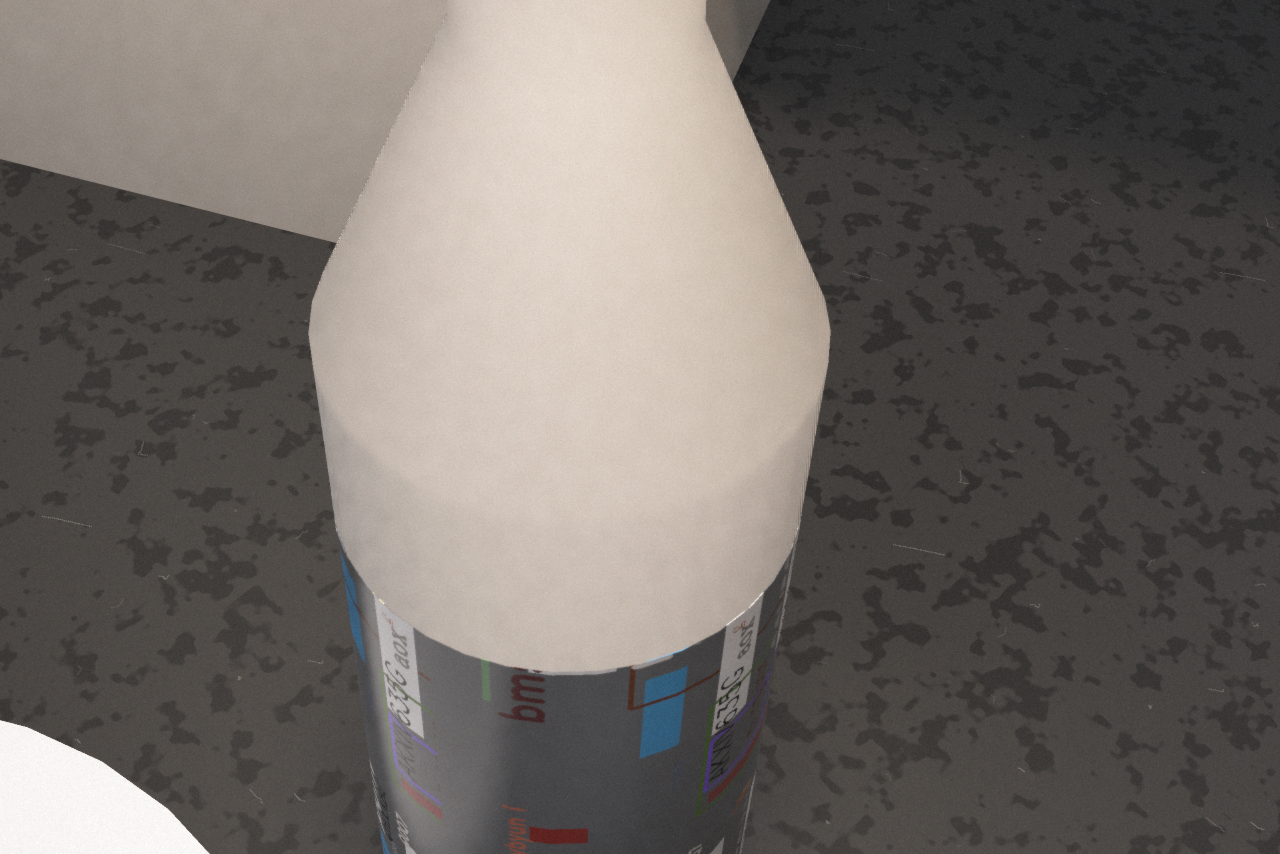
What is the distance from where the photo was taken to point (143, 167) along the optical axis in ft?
1.753

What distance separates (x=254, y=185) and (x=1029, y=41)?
0.285 meters

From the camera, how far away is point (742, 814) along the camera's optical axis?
0.326 meters

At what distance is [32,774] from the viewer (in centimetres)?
38.8

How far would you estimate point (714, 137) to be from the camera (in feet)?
0.698

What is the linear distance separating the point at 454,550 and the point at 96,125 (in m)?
0.344

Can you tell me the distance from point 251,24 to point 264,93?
0.077 feet

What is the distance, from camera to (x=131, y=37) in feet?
1.628

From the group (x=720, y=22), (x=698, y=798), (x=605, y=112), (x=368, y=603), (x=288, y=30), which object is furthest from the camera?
(x=720, y=22)

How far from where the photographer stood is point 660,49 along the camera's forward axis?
0.656 ft

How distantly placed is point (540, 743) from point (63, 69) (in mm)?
334

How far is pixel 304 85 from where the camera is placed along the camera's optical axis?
0.489m

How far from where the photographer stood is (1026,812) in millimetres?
408

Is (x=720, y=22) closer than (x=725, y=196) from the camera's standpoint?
No

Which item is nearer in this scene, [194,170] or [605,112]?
[605,112]

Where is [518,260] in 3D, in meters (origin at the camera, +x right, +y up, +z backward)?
(-0.015, 0.021, -0.210)

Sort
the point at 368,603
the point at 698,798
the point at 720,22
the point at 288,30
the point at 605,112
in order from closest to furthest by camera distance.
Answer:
the point at 605,112, the point at 368,603, the point at 698,798, the point at 288,30, the point at 720,22

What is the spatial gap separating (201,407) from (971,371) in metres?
0.224

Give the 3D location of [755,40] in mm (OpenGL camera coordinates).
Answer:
(42, 139, -613)

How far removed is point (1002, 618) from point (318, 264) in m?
0.232

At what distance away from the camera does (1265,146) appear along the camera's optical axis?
585 millimetres

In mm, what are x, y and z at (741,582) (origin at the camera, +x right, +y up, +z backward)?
(15, -23, -252)

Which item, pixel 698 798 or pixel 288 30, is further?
pixel 288 30
